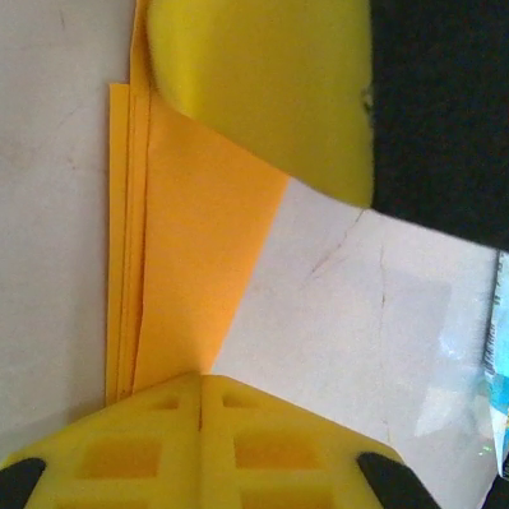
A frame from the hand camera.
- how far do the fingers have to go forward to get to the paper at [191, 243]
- 8mm.
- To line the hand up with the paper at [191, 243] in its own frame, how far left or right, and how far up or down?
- Left 2mm and up 30mm.
